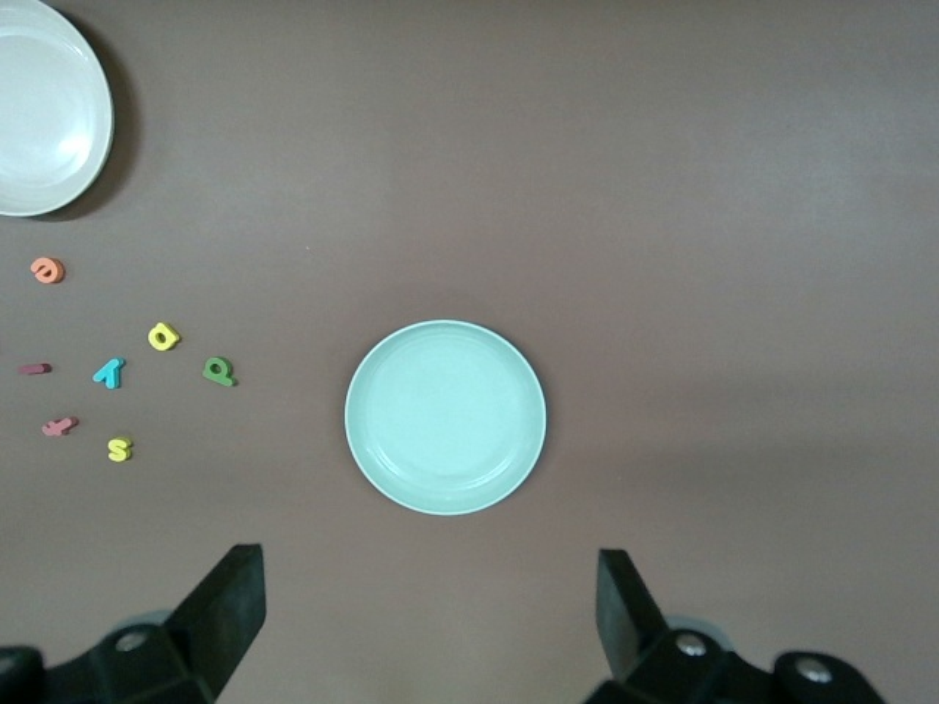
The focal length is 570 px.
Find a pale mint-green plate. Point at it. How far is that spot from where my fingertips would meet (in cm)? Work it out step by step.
Where the fingertips would meet: at (435, 560), depth ≈ 16.4 cm
Pale mint-green plate: at (445, 402), depth ≈ 57.8 cm
Ahead = object depth - fingertip depth = 57.8 - 16.4 = 41.4 cm
Right of the fingertips ≈ -1.7 cm
Down from the fingertips ≈ -1.1 cm
Total distance = √(ahead² + right² + down²) = √(41.4² + (-1.7)² + (-1.1)²) = 41.4 cm
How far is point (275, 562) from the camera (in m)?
0.618
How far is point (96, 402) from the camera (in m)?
0.595
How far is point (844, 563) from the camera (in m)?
0.595
